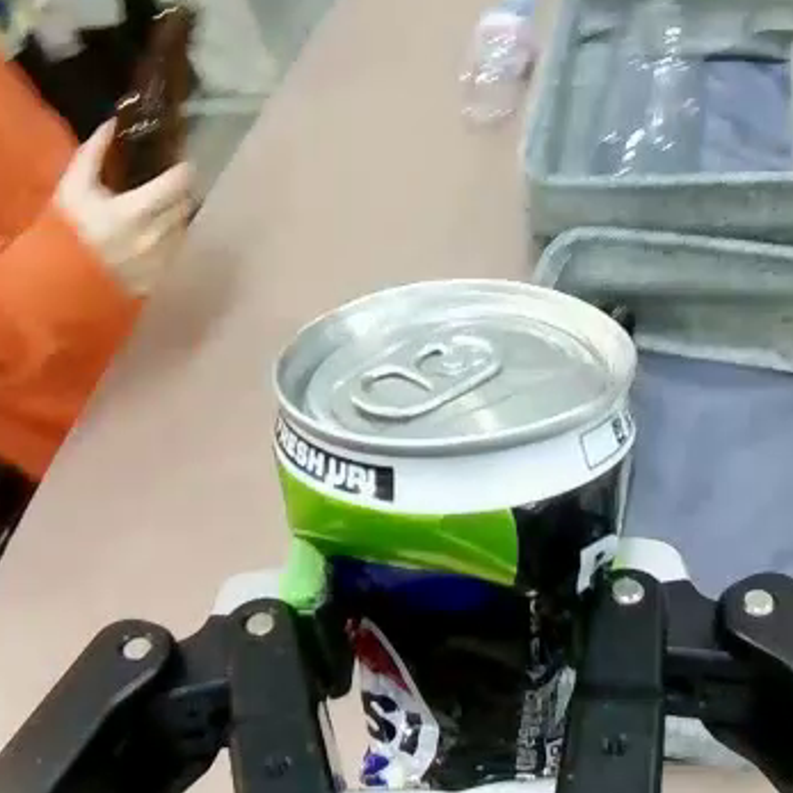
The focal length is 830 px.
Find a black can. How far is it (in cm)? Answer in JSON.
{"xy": [453, 465], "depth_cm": 9.9}
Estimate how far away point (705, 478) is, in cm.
46.4
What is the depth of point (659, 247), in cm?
49.4
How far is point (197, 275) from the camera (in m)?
0.680
